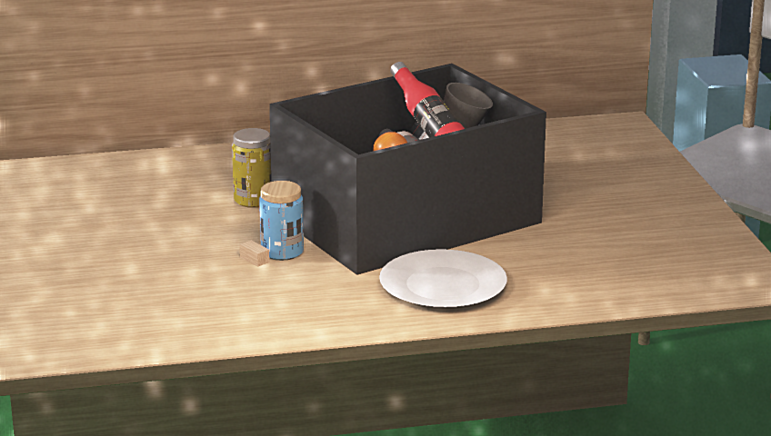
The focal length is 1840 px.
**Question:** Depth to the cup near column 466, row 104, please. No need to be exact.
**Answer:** ~11 feet

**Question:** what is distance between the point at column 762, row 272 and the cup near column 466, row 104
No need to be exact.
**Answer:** ~2 feet

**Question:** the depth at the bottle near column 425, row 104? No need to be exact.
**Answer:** ~11 feet

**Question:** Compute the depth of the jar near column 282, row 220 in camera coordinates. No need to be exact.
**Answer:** ~10 feet

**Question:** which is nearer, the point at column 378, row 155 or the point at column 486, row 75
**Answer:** the point at column 378, row 155

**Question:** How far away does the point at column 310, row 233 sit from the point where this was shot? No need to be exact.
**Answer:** ~11 feet

